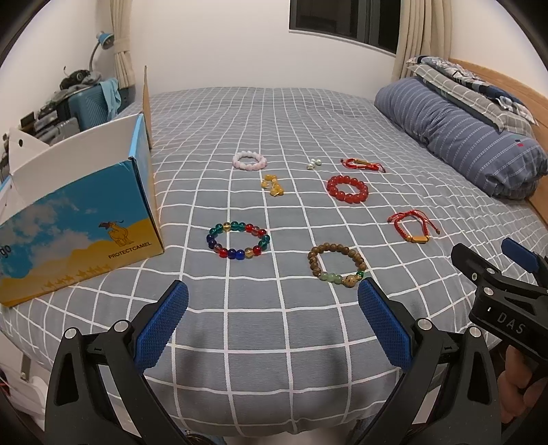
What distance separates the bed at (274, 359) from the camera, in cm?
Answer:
13.9
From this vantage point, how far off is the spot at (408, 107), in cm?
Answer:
69.2
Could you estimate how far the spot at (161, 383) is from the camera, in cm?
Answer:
11.3
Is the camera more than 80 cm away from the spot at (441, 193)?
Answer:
No.
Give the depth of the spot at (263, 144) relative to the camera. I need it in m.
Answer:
0.466
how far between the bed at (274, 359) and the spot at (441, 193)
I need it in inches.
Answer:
18.5
